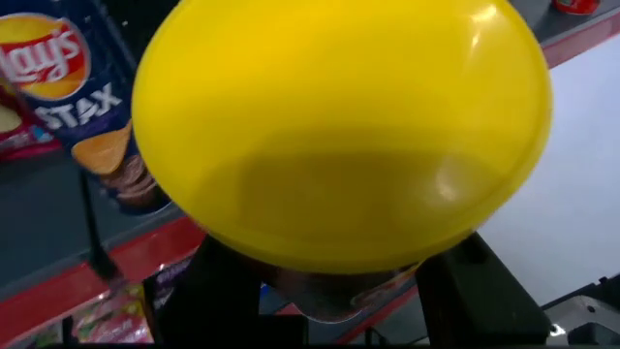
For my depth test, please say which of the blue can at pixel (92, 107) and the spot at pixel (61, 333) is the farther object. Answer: spot at pixel (61, 333)
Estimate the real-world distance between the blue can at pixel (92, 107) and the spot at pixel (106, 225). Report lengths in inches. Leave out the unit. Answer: 5.4
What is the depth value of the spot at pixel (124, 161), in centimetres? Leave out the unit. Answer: 24.1
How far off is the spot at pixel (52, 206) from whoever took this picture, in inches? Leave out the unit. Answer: 12.3
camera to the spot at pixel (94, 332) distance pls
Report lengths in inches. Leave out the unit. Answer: 22.9
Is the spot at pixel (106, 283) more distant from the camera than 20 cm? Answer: Yes
